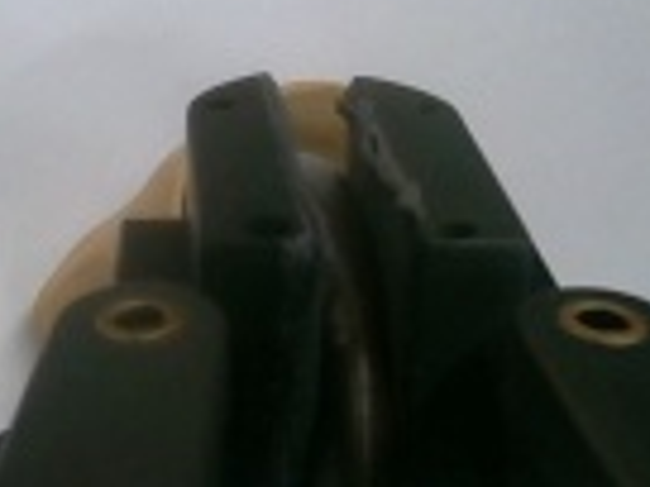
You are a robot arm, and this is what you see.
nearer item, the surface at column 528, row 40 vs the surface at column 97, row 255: the surface at column 97, row 255
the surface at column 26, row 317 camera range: 0.260 metres
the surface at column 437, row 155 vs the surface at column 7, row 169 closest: the surface at column 437, row 155
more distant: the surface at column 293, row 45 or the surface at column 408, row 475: the surface at column 293, row 45
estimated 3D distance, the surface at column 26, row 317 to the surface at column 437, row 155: 0.180 metres
